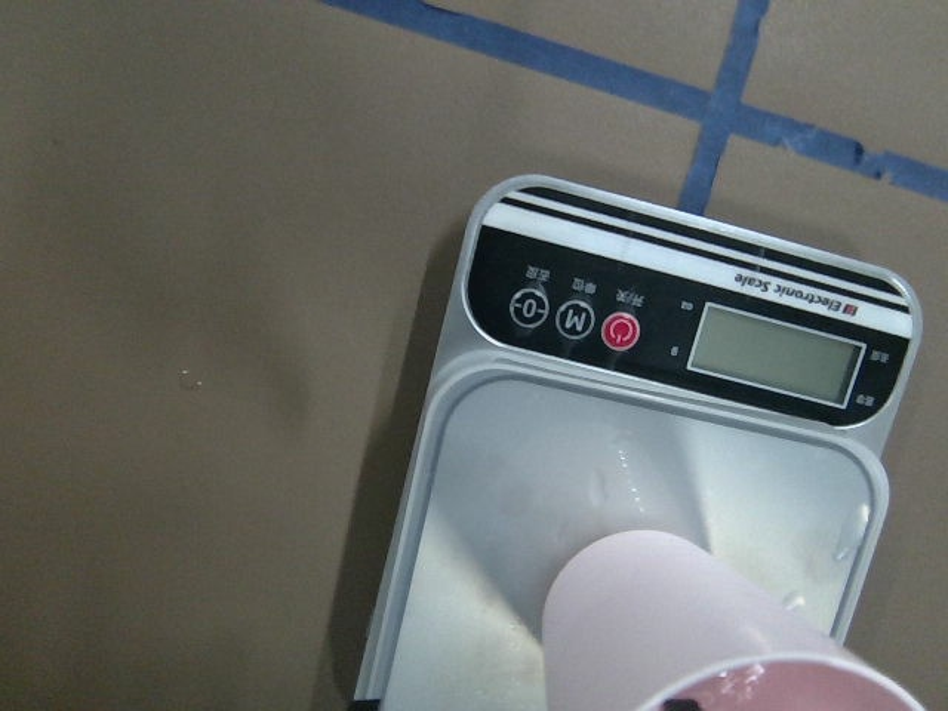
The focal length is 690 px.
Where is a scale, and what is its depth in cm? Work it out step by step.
Position in the image: (649, 366)
Endpoints: (418, 434), (874, 544)
Size in the image = sqrt((874 - 418)**2 + (544 - 434)**2) = 469 px
True size ~ 14.5 cm
Depth = focal length * true size / size in the image = 690 * 14.5 / 469 = 21.3 cm
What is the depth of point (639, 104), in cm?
22.1
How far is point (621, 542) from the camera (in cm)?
20.1
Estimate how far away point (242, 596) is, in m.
0.24
